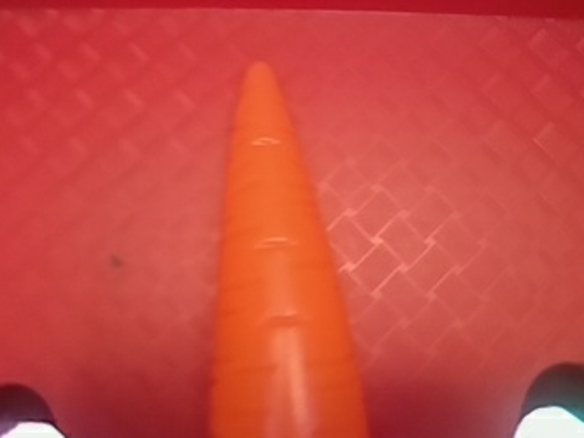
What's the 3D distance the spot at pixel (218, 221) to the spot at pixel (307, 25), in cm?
About 5.0 cm

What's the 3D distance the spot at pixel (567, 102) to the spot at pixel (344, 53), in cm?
About 5.2 cm

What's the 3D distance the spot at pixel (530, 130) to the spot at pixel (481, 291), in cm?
About 3.8 cm

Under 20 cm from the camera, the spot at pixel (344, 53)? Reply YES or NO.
YES

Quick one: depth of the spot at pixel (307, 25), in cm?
About 13.3 cm

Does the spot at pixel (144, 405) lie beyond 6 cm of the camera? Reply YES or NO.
YES

